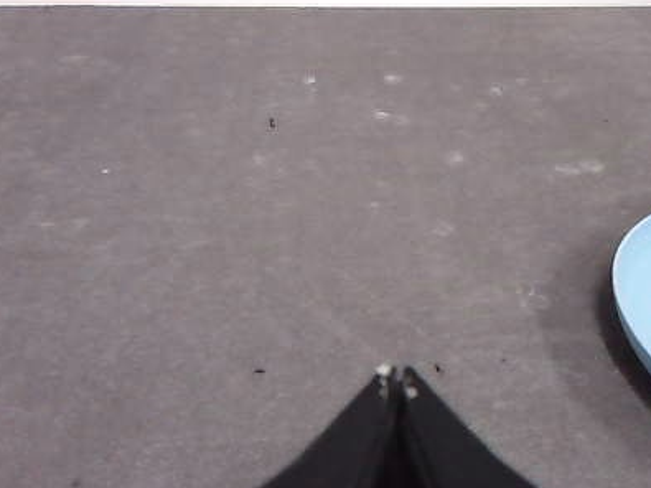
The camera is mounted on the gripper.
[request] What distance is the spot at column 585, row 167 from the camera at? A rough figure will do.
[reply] 46 centimetres
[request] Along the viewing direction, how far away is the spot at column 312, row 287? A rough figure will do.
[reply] 36 centimetres
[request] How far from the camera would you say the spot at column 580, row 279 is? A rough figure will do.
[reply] 36 centimetres
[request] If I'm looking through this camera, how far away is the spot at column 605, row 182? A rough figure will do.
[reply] 44 centimetres
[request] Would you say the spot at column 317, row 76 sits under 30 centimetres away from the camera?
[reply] No
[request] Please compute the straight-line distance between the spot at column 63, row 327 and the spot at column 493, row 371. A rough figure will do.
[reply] 18 centimetres
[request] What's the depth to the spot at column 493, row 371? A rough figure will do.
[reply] 30 centimetres
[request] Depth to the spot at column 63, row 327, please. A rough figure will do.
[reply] 33 centimetres
